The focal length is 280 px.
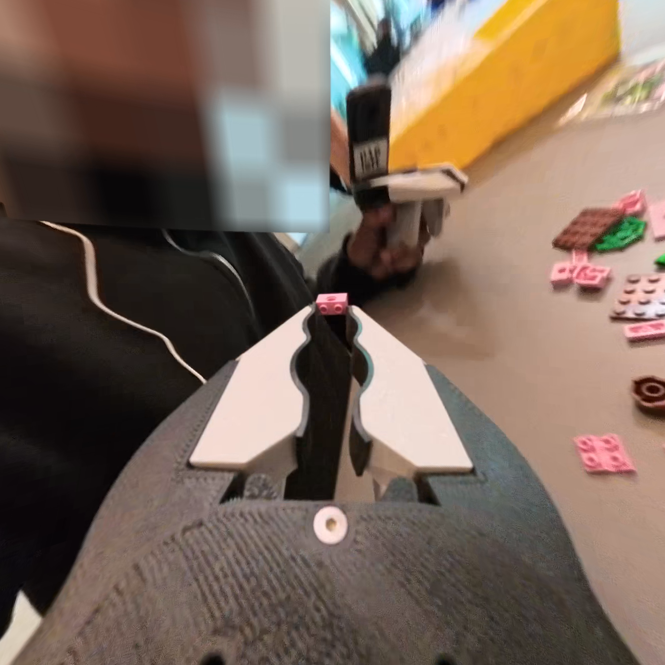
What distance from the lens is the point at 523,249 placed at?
250 millimetres

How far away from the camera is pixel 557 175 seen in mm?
273

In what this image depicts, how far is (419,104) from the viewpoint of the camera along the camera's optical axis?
0.475 meters

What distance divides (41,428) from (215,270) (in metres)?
0.173

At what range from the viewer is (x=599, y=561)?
0.118 metres

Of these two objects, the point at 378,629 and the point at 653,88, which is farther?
the point at 653,88

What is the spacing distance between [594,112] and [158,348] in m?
0.470

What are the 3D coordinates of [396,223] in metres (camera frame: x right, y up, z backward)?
(0.063, 0.107, -0.273)

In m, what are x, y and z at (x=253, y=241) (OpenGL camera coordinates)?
(-0.092, 0.105, -0.323)

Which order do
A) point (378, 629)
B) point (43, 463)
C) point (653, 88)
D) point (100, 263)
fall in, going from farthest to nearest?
point (653, 88) > point (100, 263) > point (43, 463) > point (378, 629)

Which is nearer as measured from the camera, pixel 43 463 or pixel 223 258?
pixel 43 463

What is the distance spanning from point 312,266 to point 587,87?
64.54 inches

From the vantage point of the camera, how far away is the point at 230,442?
0.224 feet

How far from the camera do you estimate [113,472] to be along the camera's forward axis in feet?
0.623

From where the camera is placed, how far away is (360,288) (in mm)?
394

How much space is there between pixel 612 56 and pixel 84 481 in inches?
25.26

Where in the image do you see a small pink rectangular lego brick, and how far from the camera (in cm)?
(331, 304), 14.6 cm

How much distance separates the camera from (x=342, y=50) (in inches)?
172.89
